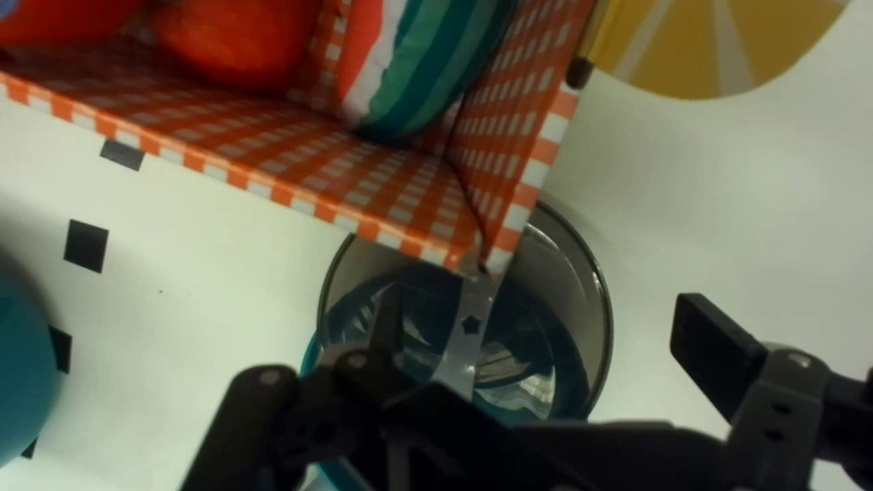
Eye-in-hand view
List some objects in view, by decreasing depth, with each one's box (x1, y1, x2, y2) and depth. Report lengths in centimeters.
teal bowl: [0, 271, 60, 467], 20.8 cm
orange ball: [153, 0, 320, 92], 16.2 cm
striped ball: [338, 0, 516, 142], 15.2 cm
orange checkered box: [0, 0, 594, 274], 14.3 cm
yellow lemon slice coaster: [581, 0, 848, 99], 9.5 cm

